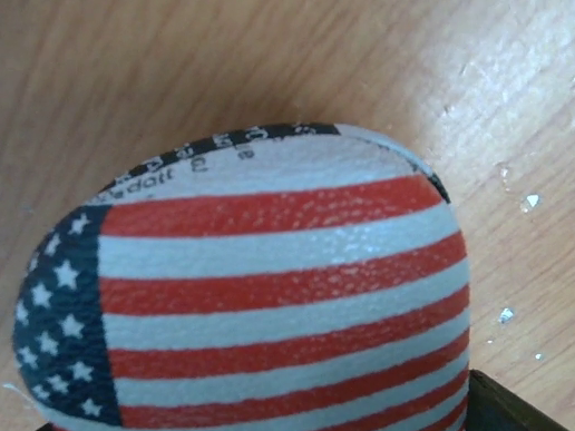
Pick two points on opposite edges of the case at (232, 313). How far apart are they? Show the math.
Physical span: about 6.6 cm
Edges: (16, 313), (468, 313)
Apparent span = 468 - 16 = 452 px
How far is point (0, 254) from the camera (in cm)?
9.0
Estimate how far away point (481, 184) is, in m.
0.09
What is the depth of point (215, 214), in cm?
5.4
